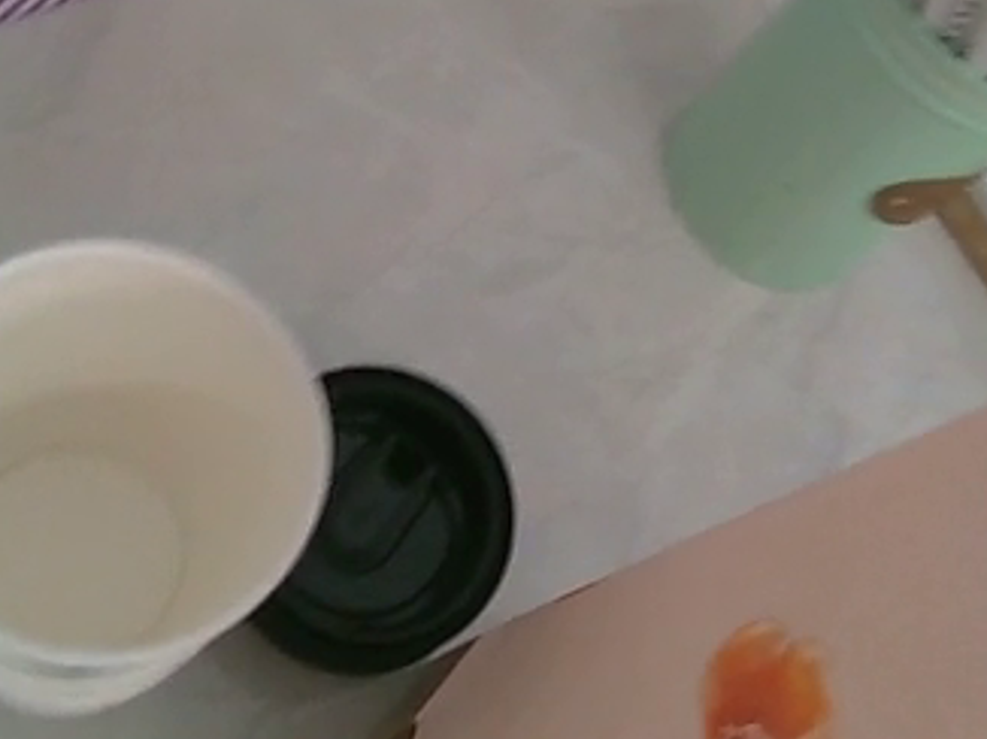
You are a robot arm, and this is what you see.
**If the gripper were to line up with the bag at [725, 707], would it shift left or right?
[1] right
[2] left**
1

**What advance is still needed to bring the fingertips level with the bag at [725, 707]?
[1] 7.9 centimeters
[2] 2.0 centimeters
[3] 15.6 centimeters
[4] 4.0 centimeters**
1

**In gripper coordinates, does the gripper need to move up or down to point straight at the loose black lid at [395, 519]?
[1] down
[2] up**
1

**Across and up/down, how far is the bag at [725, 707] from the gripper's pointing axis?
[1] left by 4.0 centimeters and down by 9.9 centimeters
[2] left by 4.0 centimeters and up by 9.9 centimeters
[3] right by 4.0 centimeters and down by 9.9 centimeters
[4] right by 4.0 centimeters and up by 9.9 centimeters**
3

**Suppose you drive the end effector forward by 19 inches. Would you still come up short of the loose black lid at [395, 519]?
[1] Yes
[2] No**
2

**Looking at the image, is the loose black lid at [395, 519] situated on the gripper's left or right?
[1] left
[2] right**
1

